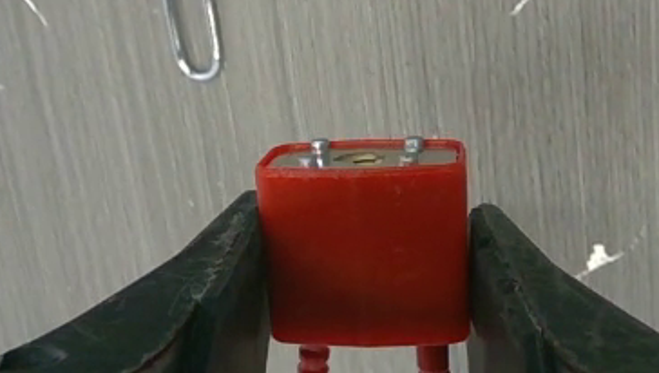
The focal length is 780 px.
depth of the surface at (29, 241) Answer: Approximately 45.5cm.
please estimate depth for the surface at (513, 87) Answer: Approximately 28.2cm.
How much distance separates the camera from the surface at (580, 292)? Answer: Approximately 9.6cm.
